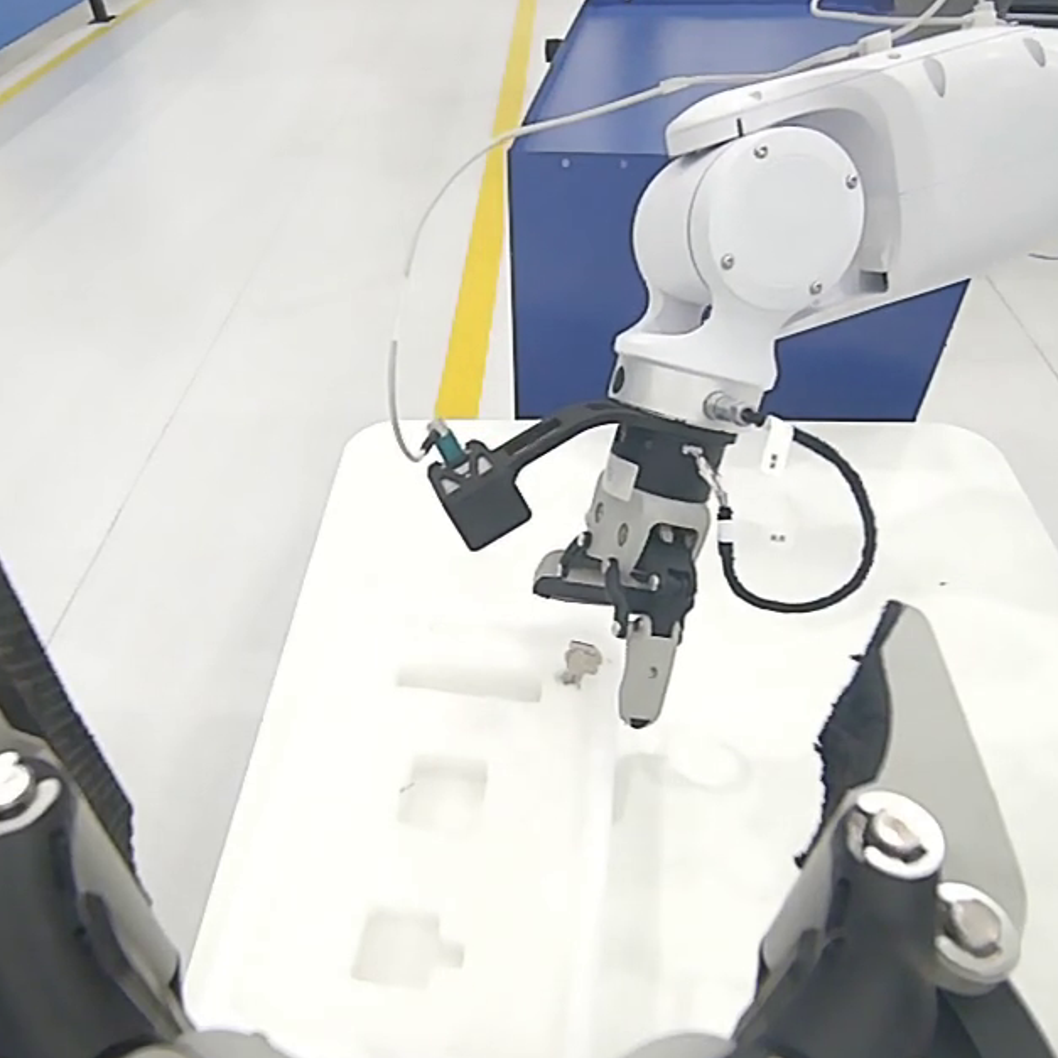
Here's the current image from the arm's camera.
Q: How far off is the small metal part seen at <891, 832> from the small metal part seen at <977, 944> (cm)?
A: 1.3 cm.
